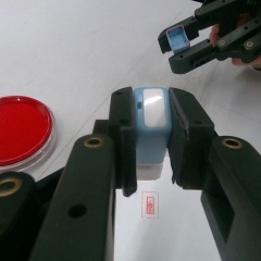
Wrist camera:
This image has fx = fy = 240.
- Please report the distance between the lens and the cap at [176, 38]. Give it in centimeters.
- ~21.8 centimeters
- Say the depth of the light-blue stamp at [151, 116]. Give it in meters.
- ~0.098 meters
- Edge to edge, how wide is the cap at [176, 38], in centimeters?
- ~1.7 centimeters
